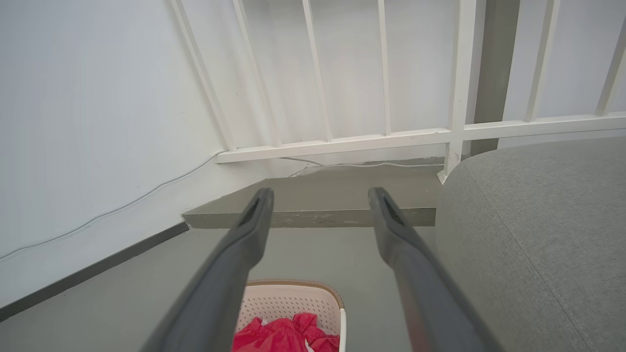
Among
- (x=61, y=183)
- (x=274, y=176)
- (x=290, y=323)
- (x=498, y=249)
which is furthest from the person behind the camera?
(x=274, y=176)

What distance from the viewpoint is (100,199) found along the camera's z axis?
2.626ft

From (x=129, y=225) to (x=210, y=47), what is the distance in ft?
2.329

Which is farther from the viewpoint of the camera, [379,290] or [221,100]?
[221,100]

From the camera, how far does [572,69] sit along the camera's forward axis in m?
0.630

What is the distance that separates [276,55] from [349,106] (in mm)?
308

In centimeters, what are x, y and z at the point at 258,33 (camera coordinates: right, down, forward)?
(-17.3, -45.4, 76.1)

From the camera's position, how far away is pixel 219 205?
977 mm

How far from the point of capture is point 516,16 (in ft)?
2.267

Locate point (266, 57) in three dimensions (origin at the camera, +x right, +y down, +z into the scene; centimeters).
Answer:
(-15.7, -39.5, 80.0)

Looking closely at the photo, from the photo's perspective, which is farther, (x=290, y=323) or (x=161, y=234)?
(x=161, y=234)

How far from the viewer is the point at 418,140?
0.760 m

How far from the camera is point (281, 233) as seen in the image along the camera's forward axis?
0.859 m

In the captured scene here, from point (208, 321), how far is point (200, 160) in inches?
38.25

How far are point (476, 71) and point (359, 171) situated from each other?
0.561 metres

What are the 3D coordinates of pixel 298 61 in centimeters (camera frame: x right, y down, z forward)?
(-4.9, -39.0, 82.0)

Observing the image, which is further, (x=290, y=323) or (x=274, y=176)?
(x=274, y=176)

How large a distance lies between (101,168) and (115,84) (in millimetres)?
280

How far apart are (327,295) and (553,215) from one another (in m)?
0.377

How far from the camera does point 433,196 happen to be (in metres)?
0.761

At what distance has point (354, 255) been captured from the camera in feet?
2.325

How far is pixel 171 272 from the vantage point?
0.801 m

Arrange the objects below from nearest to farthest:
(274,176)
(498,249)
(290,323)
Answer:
(498,249)
(290,323)
(274,176)
